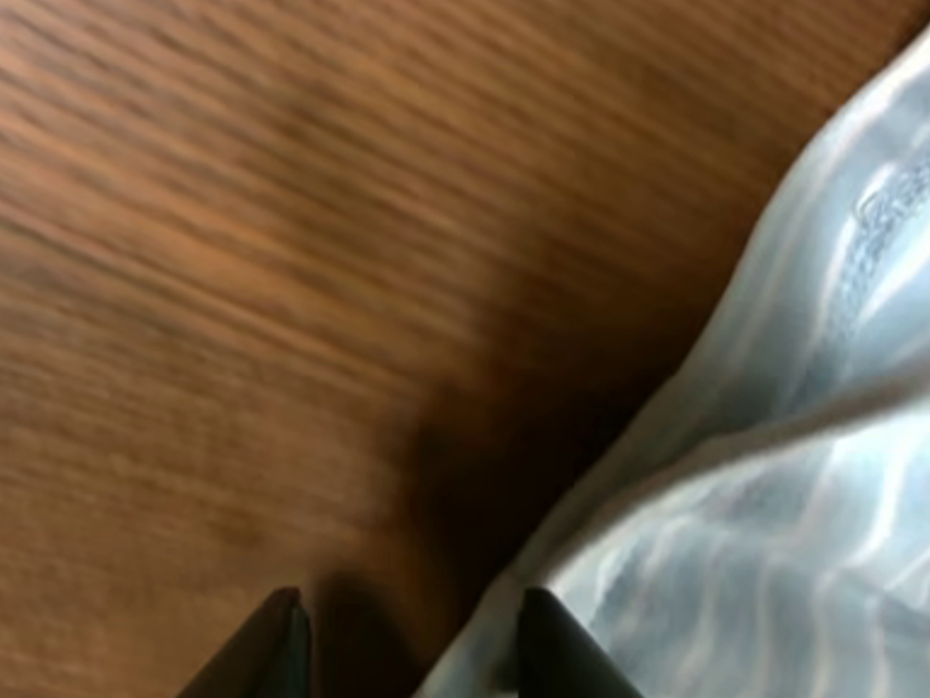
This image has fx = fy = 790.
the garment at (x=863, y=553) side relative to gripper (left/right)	right
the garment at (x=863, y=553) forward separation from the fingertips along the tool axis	26 mm
